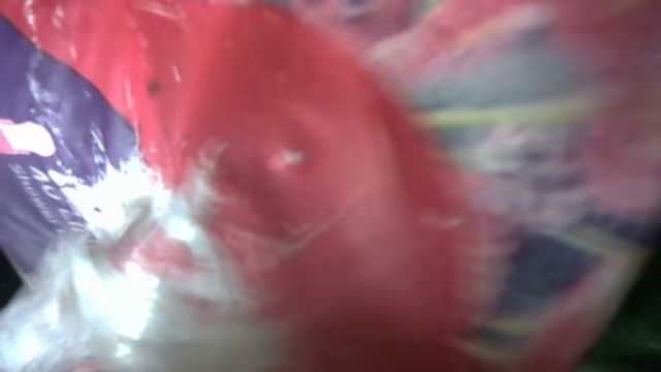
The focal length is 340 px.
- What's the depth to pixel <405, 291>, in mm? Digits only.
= 81
